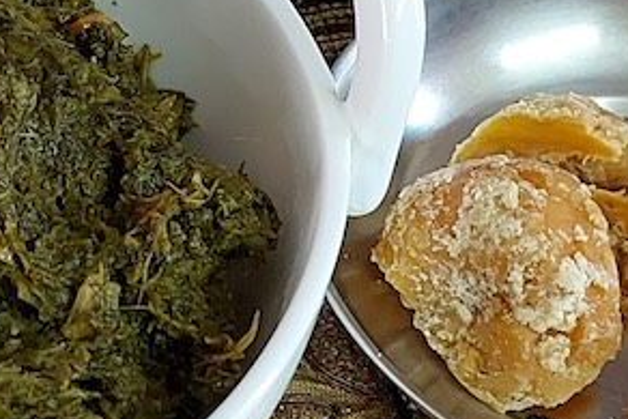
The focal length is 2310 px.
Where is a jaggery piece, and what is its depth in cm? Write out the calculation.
Location: (506, 278)
Edge pixels: (433, 172), (581, 387)
Size in the image = √((581 − 433)² + (387 − 172)²) = 261 px
True size ≈ 4.6 cm
Distance from the camera = focal length × true size / size in the image = 2310 × 4.6 / 261 = 40.7 cm
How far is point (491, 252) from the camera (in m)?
0.40
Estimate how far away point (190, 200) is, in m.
0.37
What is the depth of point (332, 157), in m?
0.37
